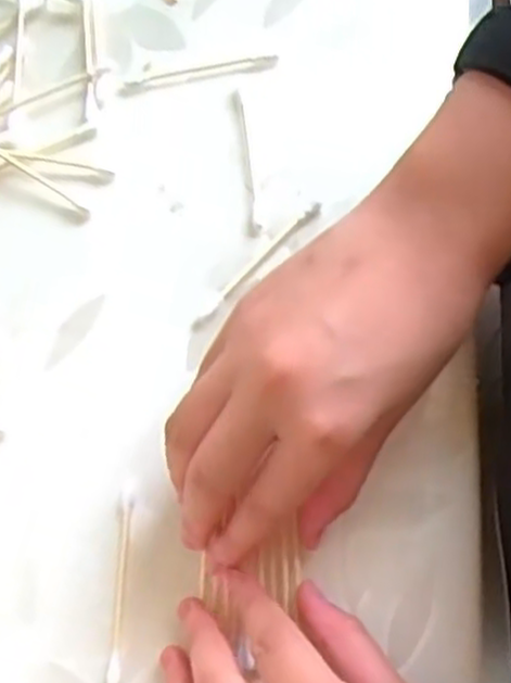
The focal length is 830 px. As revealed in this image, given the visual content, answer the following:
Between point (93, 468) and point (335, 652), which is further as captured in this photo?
point (93, 468)

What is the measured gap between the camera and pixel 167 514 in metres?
0.310

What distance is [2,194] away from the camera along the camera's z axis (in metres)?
0.359

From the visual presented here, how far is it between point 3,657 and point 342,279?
0.587ft

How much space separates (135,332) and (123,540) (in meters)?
0.079

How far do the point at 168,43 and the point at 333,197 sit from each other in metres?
0.106

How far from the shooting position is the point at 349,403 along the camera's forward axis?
0.798 feet

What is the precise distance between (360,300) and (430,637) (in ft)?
0.415

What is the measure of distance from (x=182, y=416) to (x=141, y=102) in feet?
0.517

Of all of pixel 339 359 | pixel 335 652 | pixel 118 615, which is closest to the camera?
pixel 339 359

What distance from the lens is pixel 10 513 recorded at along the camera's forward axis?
1.042 ft

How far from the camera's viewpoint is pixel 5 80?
36.7 centimetres

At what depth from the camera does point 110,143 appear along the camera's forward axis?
1.170 ft

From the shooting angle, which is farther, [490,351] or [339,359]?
[490,351]

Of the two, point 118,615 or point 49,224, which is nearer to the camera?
point 118,615

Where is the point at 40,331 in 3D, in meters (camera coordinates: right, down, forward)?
(-0.084, -0.004, 0.337)

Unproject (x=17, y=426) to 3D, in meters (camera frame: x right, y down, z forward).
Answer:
(-0.090, 0.032, 0.327)

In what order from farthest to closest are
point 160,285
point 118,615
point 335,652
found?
point 160,285 → point 118,615 → point 335,652

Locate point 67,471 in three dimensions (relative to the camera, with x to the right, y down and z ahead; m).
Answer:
(-0.069, 0.048, 0.319)

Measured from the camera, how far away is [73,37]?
1.233 feet

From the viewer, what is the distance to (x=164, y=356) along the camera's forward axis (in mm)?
330

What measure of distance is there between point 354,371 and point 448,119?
0.084m

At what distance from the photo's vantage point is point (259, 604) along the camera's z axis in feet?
0.881
